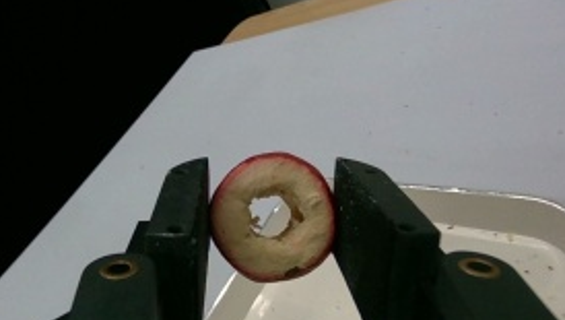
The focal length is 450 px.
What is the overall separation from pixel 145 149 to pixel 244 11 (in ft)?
3.800

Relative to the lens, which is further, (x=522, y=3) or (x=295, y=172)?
(x=522, y=3)

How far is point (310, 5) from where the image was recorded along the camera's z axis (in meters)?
0.530

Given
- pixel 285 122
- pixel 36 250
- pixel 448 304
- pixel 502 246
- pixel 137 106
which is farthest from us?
pixel 137 106

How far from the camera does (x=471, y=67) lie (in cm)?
28.4

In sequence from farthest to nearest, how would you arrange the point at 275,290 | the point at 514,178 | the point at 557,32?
the point at 557,32 > the point at 275,290 > the point at 514,178

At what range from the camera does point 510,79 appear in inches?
10.21

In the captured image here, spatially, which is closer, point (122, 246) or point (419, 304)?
point (419, 304)

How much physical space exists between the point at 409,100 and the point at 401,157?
0.165 feet

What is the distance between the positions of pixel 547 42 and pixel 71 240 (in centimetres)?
40.8

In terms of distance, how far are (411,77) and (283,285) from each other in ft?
0.538

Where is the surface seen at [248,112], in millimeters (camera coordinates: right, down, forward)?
(-31, -42, 399)

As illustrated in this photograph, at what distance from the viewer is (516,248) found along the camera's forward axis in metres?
0.189

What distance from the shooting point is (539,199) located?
180 mm

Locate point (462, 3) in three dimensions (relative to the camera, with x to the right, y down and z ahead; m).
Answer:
(0.128, -0.112, 0.337)

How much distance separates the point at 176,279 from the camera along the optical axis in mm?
70

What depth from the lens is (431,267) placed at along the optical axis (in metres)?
0.073

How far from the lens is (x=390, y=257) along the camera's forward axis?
2.91 inches

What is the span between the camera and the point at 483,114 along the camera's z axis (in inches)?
9.94

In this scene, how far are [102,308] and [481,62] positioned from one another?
277mm

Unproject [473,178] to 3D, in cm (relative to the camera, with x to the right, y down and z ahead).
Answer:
(9.1, 0.9, 22.7)

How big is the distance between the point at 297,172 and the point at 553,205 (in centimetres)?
13.4

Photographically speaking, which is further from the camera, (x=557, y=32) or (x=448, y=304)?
(x=557, y=32)
